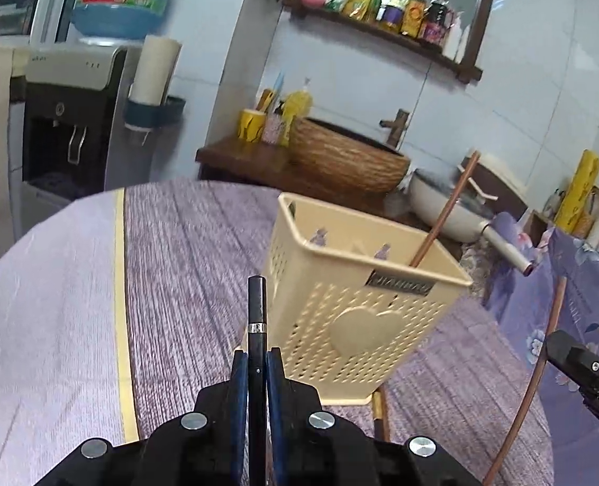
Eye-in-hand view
(1) What distance separates the spot at pixel x=128, y=378 from the camera, in centimetres?
Solution: 21.2cm
(2) What distance separates the spot at pixel x=180, y=200 from the camera, in centimetres?
Solution: 50.7cm
(3) What distance separates the spot at pixel x=415, y=141 from the camera, in centimetres?
Solution: 116.5cm
